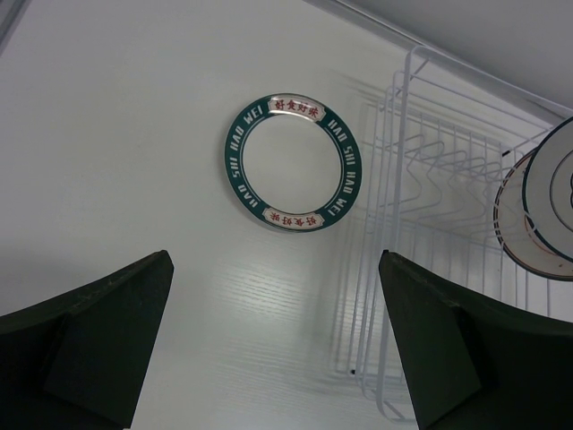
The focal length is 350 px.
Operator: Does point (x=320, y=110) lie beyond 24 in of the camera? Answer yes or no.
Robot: No
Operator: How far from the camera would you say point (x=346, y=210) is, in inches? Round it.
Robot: About 17 in
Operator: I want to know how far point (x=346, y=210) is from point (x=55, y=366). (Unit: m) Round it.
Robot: About 0.39 m
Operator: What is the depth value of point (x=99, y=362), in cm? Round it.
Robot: About 9 cm
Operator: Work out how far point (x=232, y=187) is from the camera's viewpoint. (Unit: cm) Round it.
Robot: About 42 cm
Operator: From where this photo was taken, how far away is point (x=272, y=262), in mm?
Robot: About 414 mm
